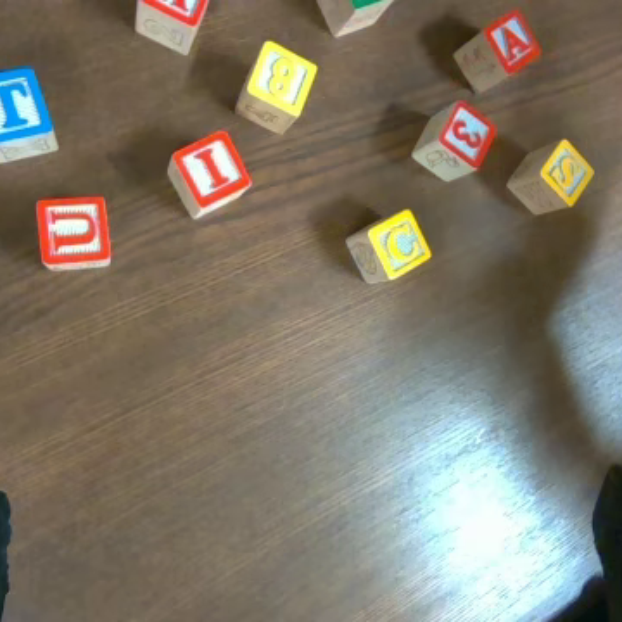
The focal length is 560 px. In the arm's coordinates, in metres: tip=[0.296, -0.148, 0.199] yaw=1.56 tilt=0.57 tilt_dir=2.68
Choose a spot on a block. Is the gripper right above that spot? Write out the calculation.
Block: pixel (4, 95)
Spot straight below the gripper: (172, 394)
Offset right in the picture ≈ -0.080 m
Offset up in the picture ≈ 0.137 m
Picture right, in the arm's axes = (cos(yaw), sin(yaw)) = (cos(1.56), sin(1.56)) = (0.011, 1.000)
Picture up, in the arm's axes = (-sin(yaw), cos(yaw)) = (-1.000, 0.011)
Move = offset right · picture right + offset up · picture up = -0.080 · (0.011, 1.000) + 0.137 · (-1.000, 0.011) = (-0.138, -0.078) m
New position = tip + move = (0.296, -0.148) + (-0.138, -0.078) = (0.158, -0.226) m
Length of the move = √((-0.138)² + (-0.078)²) = 0.159 m
Lined up (within 0.02 m)? 0.159 ≥ 0.02, so no
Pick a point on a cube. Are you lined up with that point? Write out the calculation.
Cube: pixel (458, 135)
Spot straight below the gripper: (172, 394)
Offset right in the picture ≈ 0.153 m
Offset up in the picture ≈ 0.147 m
Picture right, in the arm's axes = (cos(yaw), sin(yaw)) = (cos(1.56), sin(1.56)) = (0.011, 1.000)
Picture up, in the arm's axes = (-sin(yaw), cos(yaw)) = (-1.000, 0.011)
Move = offset right · picture right + offset up · picture up = 0.153 · (0.011, 1.000) + 0.147 · (-1.000, 0.011) = (-0.145, 0.155) m
New position = tip + move = (0.296, -0.148) + (-0.145, 0.155) = (0.151, 0.007) m
Length of the move = √((-0.145)² + 0.155²) = 0.212 m
Lined up (within 0.02 m)? 0.212 ≥ 0.02, so no
